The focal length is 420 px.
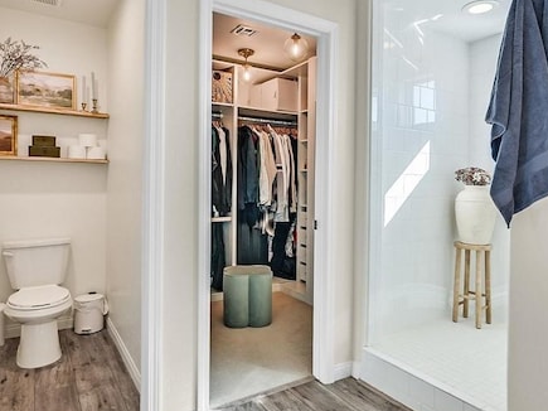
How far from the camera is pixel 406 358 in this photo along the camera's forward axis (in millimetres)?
2446

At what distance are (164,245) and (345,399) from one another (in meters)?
1.33

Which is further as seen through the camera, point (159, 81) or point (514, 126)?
point (159, 81)

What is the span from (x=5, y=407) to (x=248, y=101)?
305 centimetres

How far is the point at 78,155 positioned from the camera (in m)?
3.27

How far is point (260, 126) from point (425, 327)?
239 cm

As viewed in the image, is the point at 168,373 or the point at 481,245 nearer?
the point at 168,373

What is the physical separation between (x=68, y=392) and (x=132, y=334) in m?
0.43

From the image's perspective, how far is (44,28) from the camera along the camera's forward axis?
10.8ft

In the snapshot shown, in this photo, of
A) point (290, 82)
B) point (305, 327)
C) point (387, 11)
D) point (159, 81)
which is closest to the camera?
point (159, 81)

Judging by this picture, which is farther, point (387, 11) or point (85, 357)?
point (85, 357)

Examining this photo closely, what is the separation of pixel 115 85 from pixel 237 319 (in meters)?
2.05

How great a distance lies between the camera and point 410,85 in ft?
8.95

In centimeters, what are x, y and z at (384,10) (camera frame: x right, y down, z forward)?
(67, -117, 243)

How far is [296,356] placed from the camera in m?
2.89

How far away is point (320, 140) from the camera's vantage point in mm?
2498

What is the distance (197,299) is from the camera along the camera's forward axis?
205 cm

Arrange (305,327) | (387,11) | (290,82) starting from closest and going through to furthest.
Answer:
(387,11) → (305,327) → (290,82)

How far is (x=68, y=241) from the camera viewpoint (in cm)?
326

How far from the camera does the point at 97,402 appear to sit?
7.68 feet

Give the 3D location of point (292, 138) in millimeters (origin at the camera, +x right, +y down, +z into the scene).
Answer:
(200, -706, 4308)

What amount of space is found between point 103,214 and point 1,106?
3.51 feet

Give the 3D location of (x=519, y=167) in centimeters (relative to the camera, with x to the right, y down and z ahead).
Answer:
(90, -14, 148)
